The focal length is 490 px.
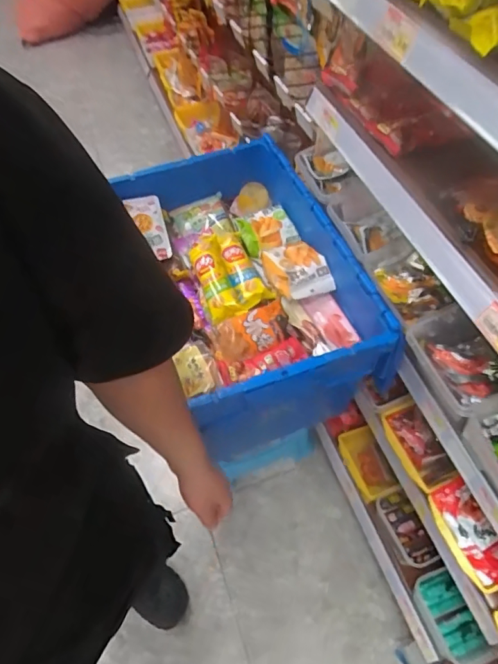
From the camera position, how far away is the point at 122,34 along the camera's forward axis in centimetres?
242.5

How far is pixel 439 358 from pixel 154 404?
0.48 meters

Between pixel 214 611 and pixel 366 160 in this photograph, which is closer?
pixel 366 160

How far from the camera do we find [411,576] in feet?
3.56

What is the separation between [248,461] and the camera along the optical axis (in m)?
1.30

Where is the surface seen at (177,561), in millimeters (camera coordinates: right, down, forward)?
(-188, 602, 1275)

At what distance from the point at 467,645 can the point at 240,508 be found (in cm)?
61.0

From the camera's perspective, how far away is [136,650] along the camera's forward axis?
1165 mm

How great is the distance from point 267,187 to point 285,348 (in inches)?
15.46

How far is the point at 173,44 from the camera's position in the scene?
6.914ft

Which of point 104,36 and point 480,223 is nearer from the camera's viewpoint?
point 480,223

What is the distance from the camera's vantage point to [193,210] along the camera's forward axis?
1.08 meters

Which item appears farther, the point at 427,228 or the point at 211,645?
the point at 211,645

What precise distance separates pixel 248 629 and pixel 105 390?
3.196ft

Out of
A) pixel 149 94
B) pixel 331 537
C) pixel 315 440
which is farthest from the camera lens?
pixel 149 94

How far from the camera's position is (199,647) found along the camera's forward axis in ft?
3.85

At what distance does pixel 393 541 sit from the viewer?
1.11m

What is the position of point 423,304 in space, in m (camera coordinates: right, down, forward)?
(0.296, -0.046, 0.824)

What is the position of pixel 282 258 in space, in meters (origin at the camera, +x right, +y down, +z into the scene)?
(0.065, -0.141, 0.933)

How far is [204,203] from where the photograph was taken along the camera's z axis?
1.09 m

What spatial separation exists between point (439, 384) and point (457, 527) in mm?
305

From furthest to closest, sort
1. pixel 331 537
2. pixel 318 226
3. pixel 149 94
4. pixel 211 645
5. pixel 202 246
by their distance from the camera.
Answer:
pixel 149 94
pixel 331 537
pixel 211 645
pixel 202 246
pixel 318 226

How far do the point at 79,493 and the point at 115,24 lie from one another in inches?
107.06
